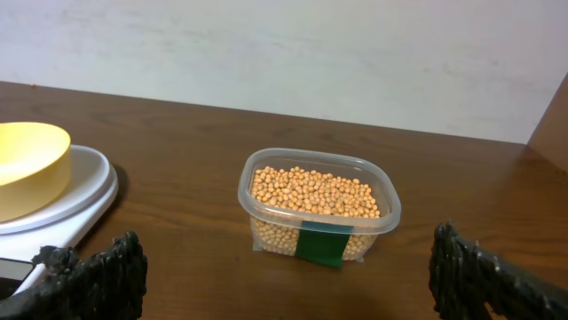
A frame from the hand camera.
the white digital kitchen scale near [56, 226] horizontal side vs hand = Left
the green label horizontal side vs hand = Right
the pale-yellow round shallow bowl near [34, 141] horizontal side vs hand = Left
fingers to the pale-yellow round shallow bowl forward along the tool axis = 8.1 inches
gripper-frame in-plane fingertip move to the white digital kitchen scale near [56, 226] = Left 8.2 inches / down 3.8 inches
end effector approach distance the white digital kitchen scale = 5.5 inches
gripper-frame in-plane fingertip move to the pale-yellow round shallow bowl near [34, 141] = Left 10.3 inches / down 1.5 inches
